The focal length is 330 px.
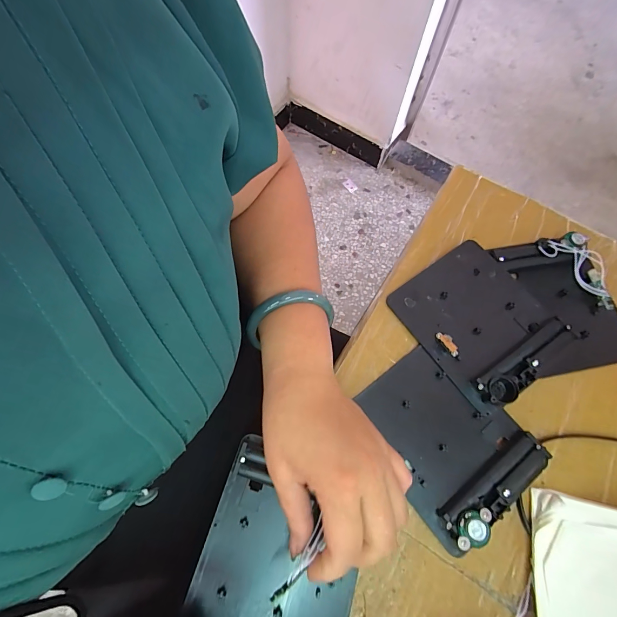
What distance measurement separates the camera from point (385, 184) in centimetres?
131.6

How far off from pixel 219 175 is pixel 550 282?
327 mm

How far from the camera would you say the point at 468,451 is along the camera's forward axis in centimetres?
26.9

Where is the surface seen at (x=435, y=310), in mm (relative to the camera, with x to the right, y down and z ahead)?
(118, 2, 310)

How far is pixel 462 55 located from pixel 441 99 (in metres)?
0.271

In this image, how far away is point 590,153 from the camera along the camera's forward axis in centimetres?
134.2

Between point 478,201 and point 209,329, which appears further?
point 478,201

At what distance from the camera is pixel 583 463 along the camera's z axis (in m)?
0.274

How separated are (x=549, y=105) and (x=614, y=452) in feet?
5.265

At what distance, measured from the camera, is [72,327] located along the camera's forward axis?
139mm

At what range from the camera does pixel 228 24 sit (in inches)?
6.56

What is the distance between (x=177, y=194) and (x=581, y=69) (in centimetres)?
201.4

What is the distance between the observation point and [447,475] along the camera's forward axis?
0.263 m

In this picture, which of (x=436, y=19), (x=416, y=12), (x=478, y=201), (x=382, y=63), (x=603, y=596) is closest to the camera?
(x=603, y=596)

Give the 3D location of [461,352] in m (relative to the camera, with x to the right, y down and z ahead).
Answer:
(0.134, 0.039, 0.293)

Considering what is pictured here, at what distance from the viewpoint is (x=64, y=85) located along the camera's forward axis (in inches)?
4.89

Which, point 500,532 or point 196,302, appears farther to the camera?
point 500,532

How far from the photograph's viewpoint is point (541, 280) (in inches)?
12.87

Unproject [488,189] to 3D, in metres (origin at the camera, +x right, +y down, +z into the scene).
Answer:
(0.198, -0.131, 0.367)

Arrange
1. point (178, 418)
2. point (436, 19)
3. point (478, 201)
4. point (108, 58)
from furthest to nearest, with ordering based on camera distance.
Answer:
point (436, 19)
point (478, 201)
point (178, 418)
point (108, 58)

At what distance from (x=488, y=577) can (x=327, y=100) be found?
1425mm

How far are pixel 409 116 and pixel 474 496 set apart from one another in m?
1.312

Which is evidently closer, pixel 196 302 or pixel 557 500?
pixel 196 302
